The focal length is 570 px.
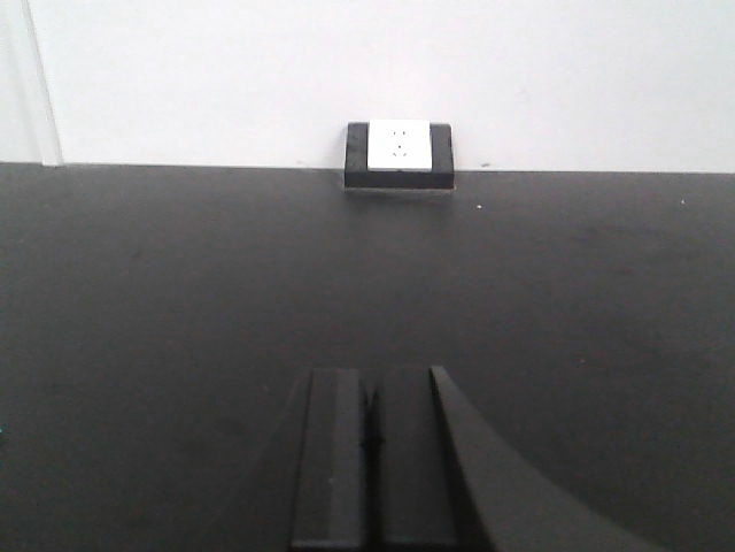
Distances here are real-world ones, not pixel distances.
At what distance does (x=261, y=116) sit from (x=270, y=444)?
2.536 ft

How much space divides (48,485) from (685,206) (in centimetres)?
71.2

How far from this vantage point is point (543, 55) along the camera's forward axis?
2.525 feet

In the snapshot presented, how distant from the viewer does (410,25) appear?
75.8 centimetres

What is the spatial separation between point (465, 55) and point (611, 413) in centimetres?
55.3

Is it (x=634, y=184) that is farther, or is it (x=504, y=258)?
(x=634, y=184)

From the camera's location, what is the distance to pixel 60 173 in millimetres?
801

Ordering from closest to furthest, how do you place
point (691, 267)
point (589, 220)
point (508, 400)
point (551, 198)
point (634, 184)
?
point (508, 400)
point (691, 267)
point (589, 220)
point (551, 198)
point (634, 184)

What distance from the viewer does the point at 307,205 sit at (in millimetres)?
700

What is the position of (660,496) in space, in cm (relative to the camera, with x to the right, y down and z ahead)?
(15.7, 12.7, 30.7)

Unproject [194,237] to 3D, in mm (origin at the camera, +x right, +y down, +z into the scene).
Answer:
(-185, -22, 609)

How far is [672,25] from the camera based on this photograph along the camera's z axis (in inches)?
29.42

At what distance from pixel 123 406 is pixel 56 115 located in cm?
61.9

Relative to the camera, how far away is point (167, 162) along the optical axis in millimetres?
849

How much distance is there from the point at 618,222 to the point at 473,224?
168 mm

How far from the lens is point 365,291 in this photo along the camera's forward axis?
1.665 ft

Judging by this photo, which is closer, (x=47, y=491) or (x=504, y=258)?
(x=47, y=491)

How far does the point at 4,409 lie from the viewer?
36.4 centimetres

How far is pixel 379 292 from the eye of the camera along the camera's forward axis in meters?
0.51

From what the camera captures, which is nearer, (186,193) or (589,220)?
(589,220)

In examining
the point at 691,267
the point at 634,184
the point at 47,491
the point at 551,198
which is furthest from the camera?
the point at 634,184

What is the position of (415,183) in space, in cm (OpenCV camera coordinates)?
(6.3, -9.9, 75.5)

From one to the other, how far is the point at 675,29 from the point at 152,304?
0.73 metres
